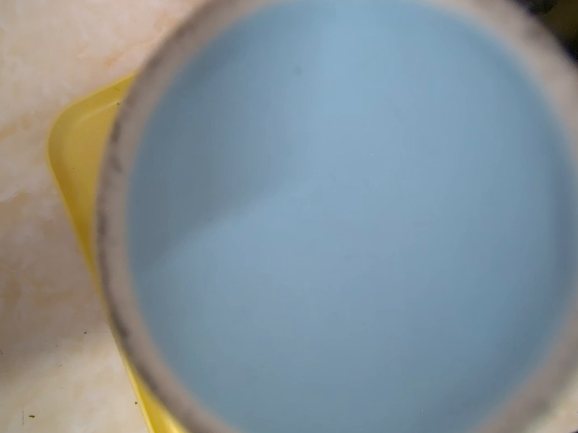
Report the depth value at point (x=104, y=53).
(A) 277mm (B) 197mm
(B) 197mm
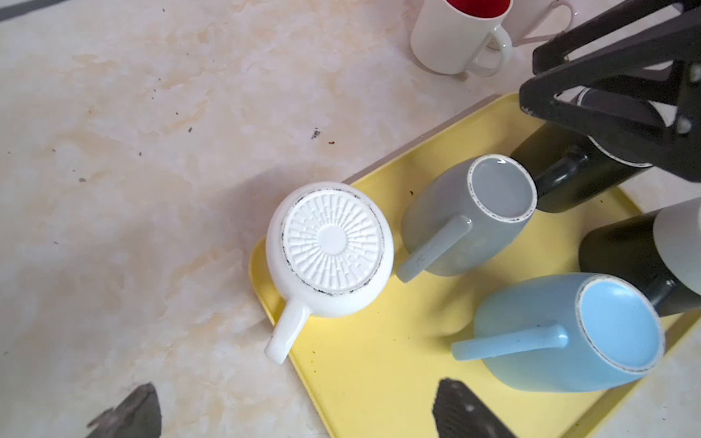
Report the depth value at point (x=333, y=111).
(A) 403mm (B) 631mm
(A) 403mm
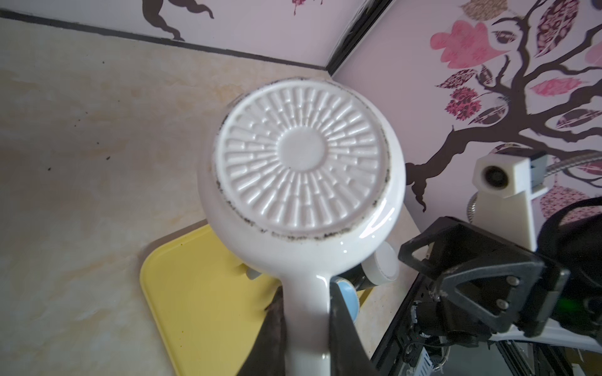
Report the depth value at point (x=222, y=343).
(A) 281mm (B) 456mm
(A) 281mm
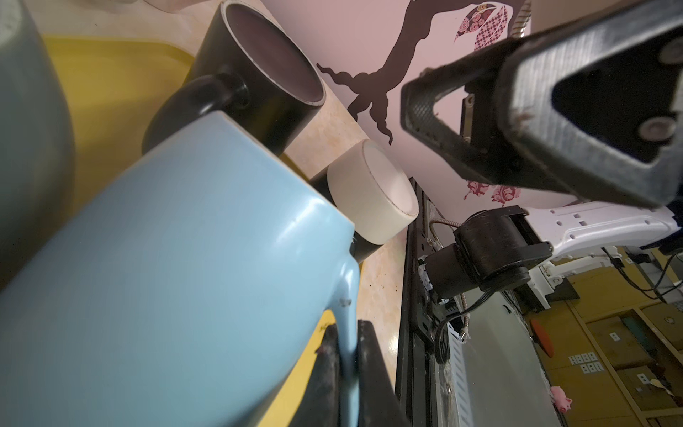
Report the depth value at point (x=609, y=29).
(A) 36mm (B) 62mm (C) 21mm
(B) 62mm
